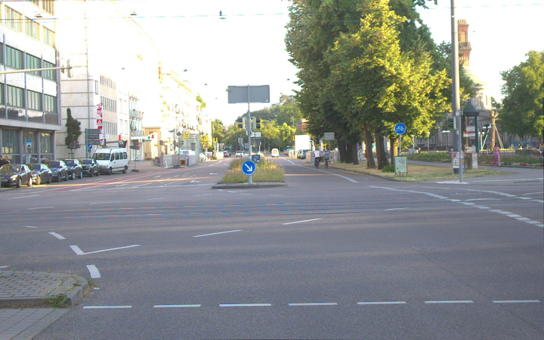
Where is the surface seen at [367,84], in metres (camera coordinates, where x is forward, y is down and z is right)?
(60.51, -5.05, 6.08)

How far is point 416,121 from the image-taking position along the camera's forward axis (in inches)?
2308

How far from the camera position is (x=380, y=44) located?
57992 millimetres

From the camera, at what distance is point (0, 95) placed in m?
76.5

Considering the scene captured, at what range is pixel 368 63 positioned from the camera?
193 ft

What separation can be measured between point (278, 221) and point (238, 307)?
10.6 m

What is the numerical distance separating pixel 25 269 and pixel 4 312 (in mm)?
3897

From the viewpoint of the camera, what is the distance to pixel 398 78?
56.9m

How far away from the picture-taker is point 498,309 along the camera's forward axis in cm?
974

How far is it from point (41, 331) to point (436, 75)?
55.4m

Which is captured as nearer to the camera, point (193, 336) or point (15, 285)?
point (193, 336)

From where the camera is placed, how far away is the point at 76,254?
15234mm

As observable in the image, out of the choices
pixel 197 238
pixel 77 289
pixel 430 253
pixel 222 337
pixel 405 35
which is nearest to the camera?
pixel 222 337

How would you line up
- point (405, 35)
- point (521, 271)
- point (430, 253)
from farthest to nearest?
1. point (405, 35)
2. point (430, 253)
3. point (521, 271)

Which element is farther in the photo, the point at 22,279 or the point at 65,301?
the point at 22,279

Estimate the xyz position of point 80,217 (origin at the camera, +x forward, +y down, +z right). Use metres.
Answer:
(23.55, 1.23, -4.60)

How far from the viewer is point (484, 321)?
8977 mm

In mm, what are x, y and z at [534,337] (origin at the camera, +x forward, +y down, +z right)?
(8258, 1441, 2245)

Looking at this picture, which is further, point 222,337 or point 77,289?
point 77,289

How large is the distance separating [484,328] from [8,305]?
4.73m

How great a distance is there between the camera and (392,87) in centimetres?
5753

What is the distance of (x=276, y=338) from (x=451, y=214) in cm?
1371

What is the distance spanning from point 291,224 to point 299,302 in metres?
9.46
